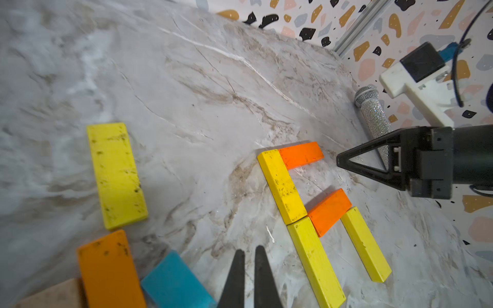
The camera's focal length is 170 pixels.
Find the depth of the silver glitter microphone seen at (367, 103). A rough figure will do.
Depth: 42cm.
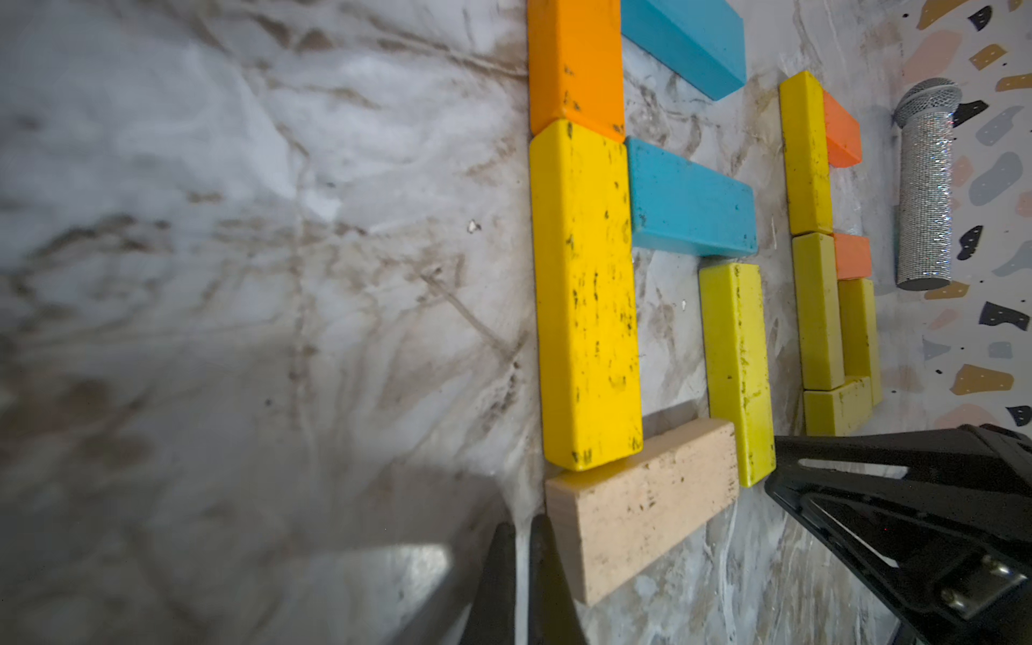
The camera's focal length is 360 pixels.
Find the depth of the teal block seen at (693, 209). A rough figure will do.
Depth: 14cm.
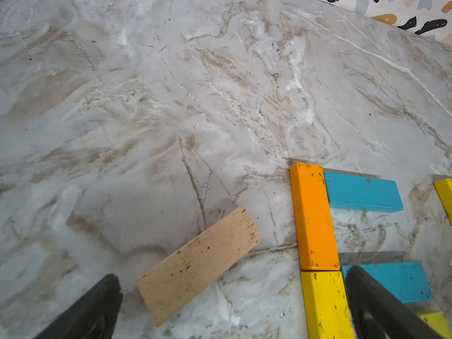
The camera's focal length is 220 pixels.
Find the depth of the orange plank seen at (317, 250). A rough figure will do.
Depth: 18cm.
